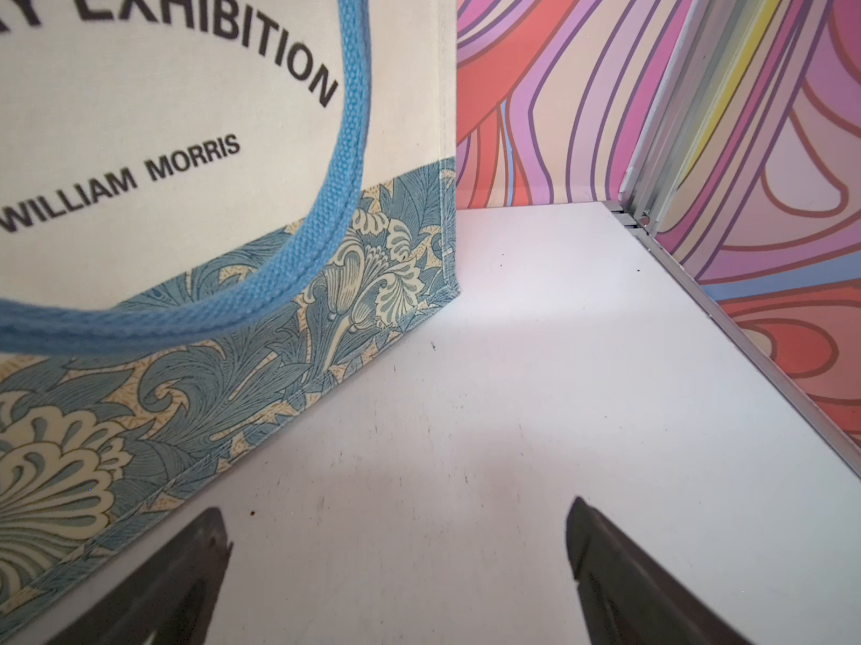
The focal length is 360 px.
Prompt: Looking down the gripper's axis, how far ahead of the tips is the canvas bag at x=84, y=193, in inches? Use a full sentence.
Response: In the gripper's forward direction, the gap from the tips to the canvas bag at x=84, y=193 measures 2.1in.

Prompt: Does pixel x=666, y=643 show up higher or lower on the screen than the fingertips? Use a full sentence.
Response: In the picture, pixel x=666, y=643 appears lower than the fingertips.

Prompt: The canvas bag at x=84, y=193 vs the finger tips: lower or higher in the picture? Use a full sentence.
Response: In the picture, the canvas bag at x=84, y=193 appears higher than the finger tips.

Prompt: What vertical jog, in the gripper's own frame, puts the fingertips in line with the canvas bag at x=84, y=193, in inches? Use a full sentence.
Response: The up/down offset of the canvas bag at x=84, y=193 from the tool axis, in the gripper's own frame, is 2.8in up.

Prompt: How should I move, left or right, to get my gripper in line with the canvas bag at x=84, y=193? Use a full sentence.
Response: In this image, the canvas bag at x=84, y=193 sits on the gripper's left.

